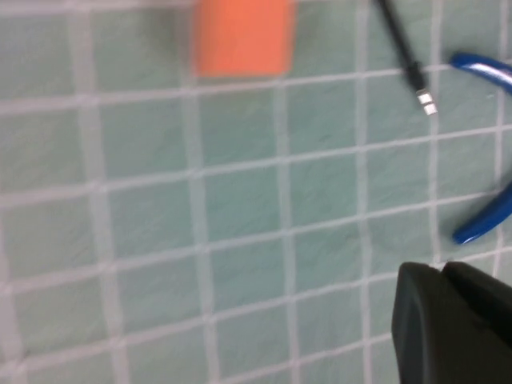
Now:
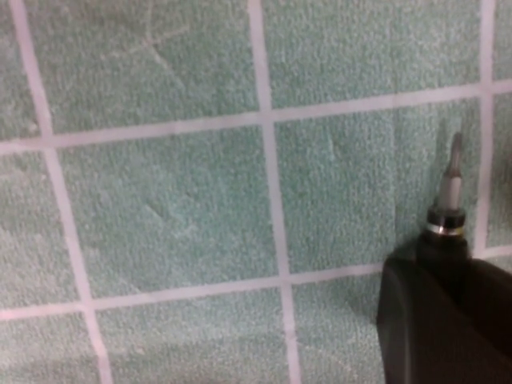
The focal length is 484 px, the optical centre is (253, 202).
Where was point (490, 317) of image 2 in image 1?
on the gripper
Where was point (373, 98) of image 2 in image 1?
out of view
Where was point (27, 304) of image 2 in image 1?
out of view
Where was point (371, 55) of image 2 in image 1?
out of view
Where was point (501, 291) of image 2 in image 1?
on the gripper
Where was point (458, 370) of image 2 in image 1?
on the gripper
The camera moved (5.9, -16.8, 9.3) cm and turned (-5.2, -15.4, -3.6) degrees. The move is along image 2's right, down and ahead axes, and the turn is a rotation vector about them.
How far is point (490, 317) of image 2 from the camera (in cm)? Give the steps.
Match in image 1: it moves with the camera, so can't triangulate
Depth ≈ 9.8 cm
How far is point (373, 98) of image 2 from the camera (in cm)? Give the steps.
Match in image 1: out of view, so can't triangulate
Depth ≈ 11.0 cm
